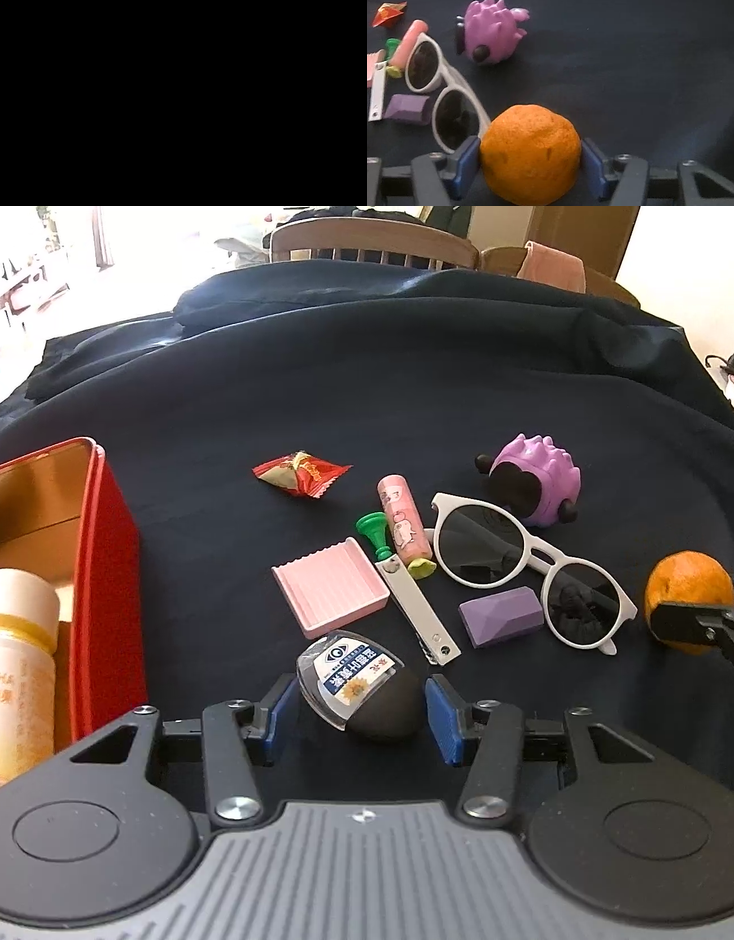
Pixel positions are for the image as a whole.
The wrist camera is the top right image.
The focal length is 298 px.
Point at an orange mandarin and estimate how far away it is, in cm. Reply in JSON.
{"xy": [531, 154], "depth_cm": 11.1}
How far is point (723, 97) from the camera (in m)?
0.19
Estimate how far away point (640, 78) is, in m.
0.21
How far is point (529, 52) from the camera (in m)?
0.24
